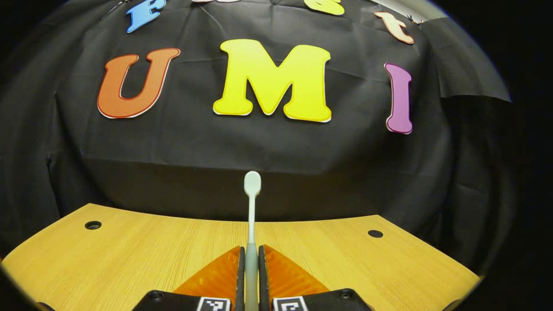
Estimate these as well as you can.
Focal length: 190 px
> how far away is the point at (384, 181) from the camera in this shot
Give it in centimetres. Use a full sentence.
Measured from the camera, the point at (384, 181) is 57.0 centimetres away.
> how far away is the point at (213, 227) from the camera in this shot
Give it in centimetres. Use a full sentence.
From the viewpoint of this photo, the point at (213, 227) is 42.6 centimetres away.
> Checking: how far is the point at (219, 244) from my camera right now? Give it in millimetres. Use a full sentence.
The distance from the camera to the point at (219, 244) is 349 millimetres.
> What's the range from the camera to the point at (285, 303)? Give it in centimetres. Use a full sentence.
The point at (285, 303) is at a depth of 5.6 centimetres.
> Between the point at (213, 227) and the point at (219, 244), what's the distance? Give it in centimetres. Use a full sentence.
A straight line from the point at (213, 227) to the point at (219, 244) would be 8.7 centimetres long.
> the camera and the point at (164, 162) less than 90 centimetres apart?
Yes
